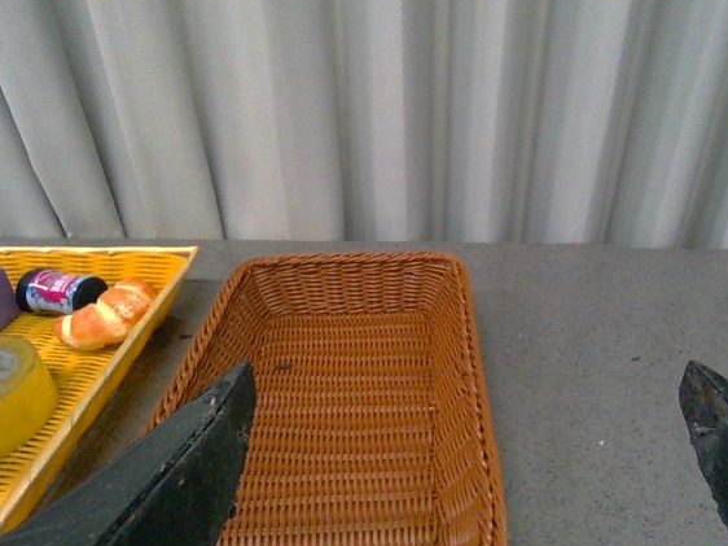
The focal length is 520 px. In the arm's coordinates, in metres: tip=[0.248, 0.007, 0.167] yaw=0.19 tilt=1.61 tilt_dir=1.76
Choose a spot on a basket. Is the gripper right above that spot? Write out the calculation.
Basket: at (372, 466)
Where the gripper would land: below the picture
Gap right in the picture ~ -0.048 m
Gap up in the picture ~ 0.195 m
Picture right, in the arm's axes = (cos(yaw), sin(yaw)) = (cos(0.19), sin(0.19)) = (0.982, 0.189)
Picture up, in the arm's axes = (-sin(yaw), cos(yaw)) = (-0.189, 0.982)
Move = gap right * picture right + gap up * picture up = -0.048 * (0.982, 0.189) + 0.195 * (-0.189, 0.982) = (-0.084, 0.182) m
New position = tip + move = (0.248, 0.007) + (-0.084, 0.182) = (0.164, 0.189) m
Length of the move = sqrt((-0.084)**2 + 0.182**2) = 0.200 m
Lined up (within 0.02 m)? 0.200 >= 0.02, so no
